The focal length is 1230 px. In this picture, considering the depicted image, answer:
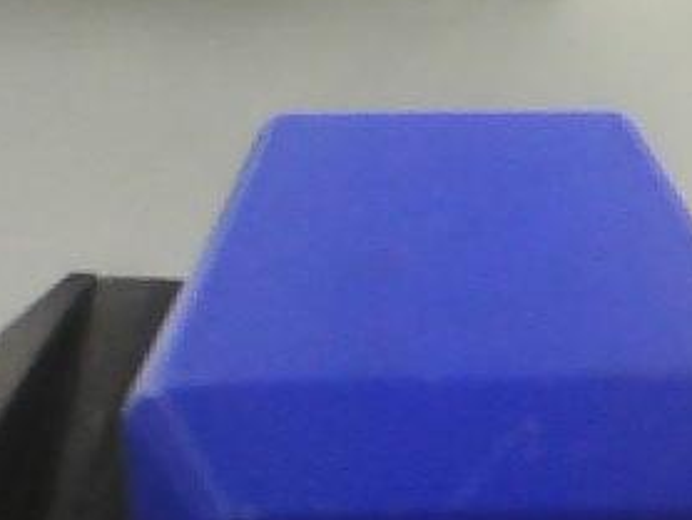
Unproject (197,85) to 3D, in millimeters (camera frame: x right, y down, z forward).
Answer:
(-264, -309, 2195)

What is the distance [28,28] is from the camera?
95.23 inches

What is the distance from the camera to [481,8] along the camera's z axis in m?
2.364

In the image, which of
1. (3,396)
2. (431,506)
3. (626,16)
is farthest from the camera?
(626,16)

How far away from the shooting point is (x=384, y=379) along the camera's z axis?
80mm

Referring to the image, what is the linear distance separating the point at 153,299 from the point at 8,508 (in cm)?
2.6

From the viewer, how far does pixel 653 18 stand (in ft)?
7.525

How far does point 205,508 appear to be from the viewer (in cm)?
7.6

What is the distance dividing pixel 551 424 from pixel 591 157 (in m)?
0.043

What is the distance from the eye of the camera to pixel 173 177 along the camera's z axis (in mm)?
1954

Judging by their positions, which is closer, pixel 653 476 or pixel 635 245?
pixel 653 476

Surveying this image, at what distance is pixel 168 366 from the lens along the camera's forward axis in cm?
8.2

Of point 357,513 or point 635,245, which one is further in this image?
point 635,245

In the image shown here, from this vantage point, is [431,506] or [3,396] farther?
[3,396]

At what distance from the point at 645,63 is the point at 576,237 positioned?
7.015ft

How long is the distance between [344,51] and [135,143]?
1.464ft

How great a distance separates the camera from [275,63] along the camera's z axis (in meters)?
2.236

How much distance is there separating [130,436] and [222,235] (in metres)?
0.024

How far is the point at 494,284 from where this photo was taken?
94mm

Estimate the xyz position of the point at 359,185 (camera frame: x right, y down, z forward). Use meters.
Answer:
(0.001, -0.007, 0.113)

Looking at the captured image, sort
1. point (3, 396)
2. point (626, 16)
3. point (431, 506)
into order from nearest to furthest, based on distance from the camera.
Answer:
point (431, 506) → point (3, 396) → point (626, 16)

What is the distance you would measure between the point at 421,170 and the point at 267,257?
0.078 feet

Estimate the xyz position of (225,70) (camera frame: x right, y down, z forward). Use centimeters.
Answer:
(-22.0, -34.2, 223.2)
